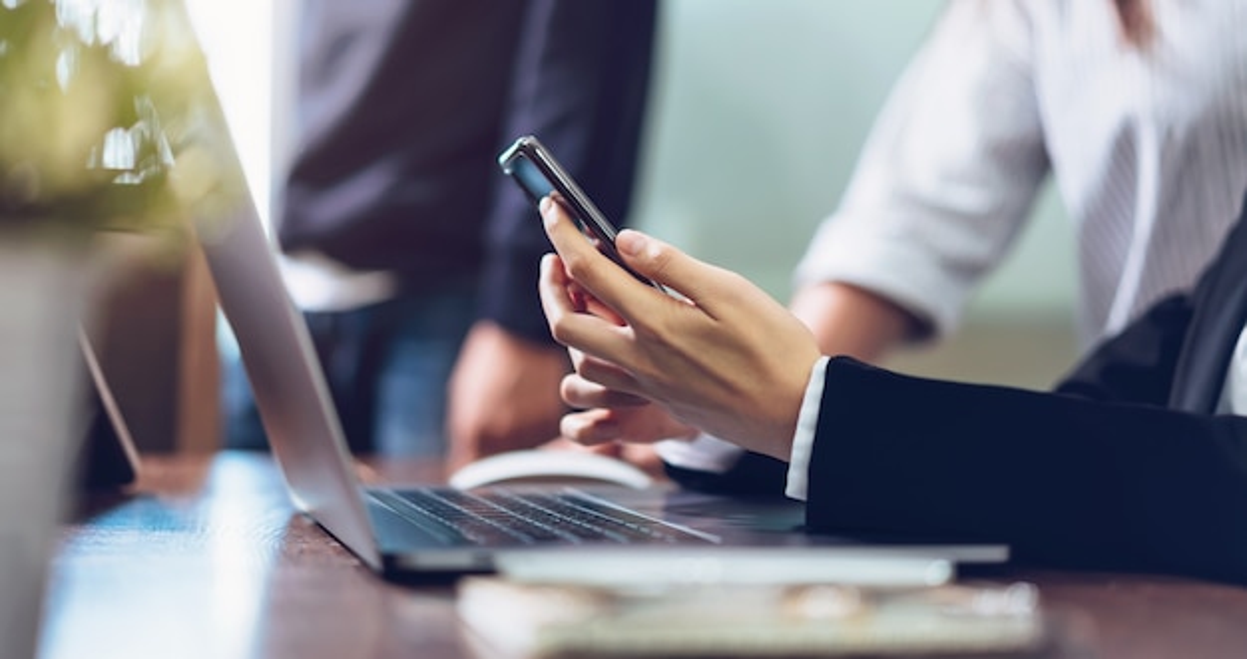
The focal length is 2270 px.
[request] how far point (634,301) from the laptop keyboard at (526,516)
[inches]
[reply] Around 4.5 in.
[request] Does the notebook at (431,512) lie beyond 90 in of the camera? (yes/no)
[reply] no
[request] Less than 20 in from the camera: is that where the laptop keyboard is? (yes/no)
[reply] no
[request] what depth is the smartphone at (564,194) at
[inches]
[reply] Around 39.6 in.
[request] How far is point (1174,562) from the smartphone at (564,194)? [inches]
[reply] 12.4 in
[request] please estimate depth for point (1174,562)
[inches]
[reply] Maybe 39.6 in.
